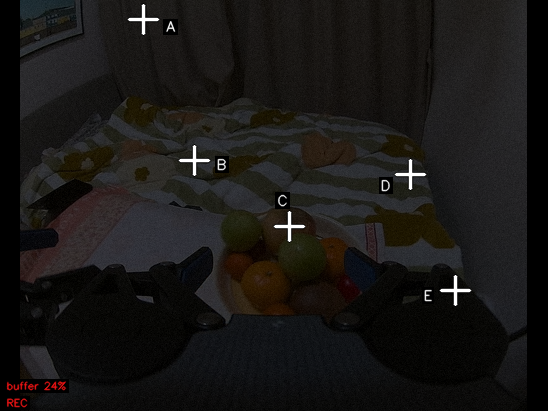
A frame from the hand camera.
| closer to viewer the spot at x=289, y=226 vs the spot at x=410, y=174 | spot at x=289, y=226 |
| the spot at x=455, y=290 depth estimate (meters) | 0.065 |
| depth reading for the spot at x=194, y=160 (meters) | 0.906 |
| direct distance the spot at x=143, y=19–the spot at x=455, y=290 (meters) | 1.826 |
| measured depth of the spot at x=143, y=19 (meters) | 1.053 |
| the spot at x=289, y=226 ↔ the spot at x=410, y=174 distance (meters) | 0.660 |
